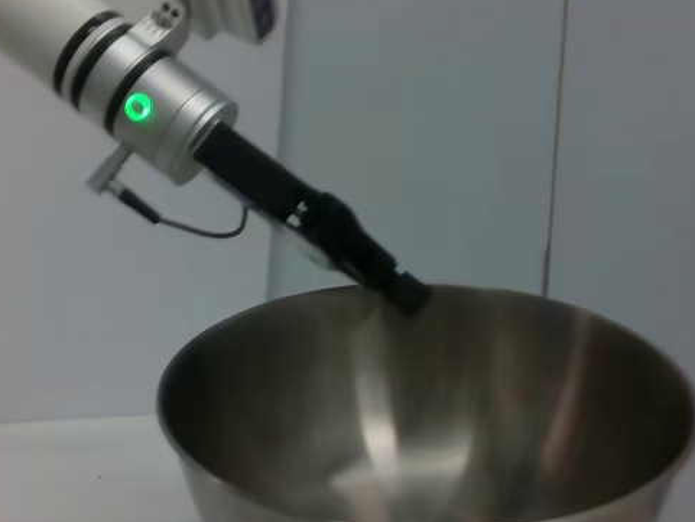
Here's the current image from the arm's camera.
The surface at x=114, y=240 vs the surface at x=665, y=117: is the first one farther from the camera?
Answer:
yes
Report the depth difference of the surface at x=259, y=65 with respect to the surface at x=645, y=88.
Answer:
13.2 inches
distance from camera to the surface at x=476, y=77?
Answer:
30.2 inches
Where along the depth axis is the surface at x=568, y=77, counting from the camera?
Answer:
27.2 inches
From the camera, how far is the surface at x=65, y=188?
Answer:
33.0 inches
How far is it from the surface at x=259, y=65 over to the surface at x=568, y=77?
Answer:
15.6 inches
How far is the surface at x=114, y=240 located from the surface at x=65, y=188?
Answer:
2.8 inches
